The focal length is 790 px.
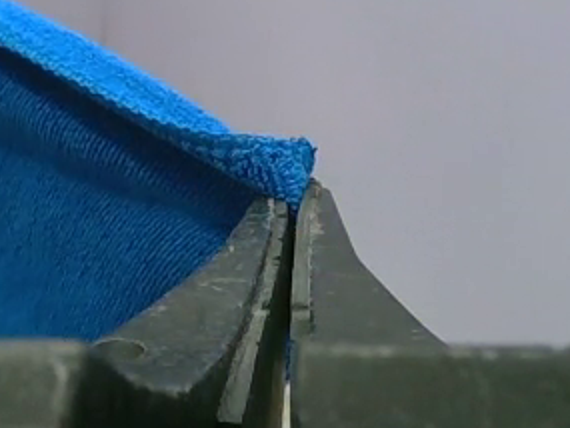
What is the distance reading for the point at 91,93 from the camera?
150 millimetres

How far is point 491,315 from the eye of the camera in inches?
33.21

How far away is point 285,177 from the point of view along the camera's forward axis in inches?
5.41

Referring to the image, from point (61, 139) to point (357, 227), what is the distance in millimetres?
780

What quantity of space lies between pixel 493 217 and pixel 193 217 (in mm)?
682

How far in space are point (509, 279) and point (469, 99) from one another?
0.632ft

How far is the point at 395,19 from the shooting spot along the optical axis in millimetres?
776

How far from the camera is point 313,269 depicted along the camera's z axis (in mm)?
101

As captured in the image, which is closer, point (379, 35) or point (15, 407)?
point (15, 407)

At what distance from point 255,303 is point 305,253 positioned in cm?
1.7

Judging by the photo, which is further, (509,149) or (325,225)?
(509,149)

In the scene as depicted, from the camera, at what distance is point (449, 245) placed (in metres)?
0.844

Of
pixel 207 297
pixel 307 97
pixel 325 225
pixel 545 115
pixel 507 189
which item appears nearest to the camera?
pixel 207 297

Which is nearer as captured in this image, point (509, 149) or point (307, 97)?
point (509, 149)

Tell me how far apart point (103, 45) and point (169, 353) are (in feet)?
3.664

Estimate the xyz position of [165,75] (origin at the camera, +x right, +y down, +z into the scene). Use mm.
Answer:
(-162, -188, 1056)

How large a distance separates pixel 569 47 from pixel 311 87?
314 millimetres

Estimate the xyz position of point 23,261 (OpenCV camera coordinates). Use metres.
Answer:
(-0.054, 0.009, 0.167)

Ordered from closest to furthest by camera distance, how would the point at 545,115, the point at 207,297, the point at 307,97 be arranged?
the point at 207,297
the point at 545,115
the point at 307,97

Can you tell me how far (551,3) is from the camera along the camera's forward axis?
66.0 cm

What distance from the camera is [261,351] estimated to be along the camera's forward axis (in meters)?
0.076

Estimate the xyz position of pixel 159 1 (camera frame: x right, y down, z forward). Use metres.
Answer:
(-0.165, -0.278, 1.011)

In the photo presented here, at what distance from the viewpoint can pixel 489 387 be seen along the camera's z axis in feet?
0.110
